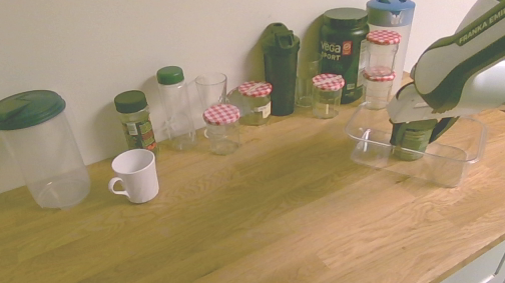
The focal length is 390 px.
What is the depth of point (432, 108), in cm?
57.8
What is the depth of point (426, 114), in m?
0.74
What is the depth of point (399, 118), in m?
0.74
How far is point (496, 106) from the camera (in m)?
0.56
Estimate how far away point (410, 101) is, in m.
0.70
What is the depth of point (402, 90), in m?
0.69
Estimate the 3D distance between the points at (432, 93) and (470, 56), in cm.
7.4
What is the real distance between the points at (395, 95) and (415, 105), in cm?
4.0
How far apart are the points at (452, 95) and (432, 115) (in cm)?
22.2
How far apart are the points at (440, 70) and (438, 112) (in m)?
0.23
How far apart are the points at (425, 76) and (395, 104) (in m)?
0.17
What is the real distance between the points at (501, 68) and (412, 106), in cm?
19.1
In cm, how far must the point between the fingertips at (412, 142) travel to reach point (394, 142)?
5.1
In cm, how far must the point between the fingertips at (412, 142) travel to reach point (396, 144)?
5.3
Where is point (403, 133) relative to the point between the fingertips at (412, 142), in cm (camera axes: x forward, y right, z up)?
-5.7, -4.2, 1.4
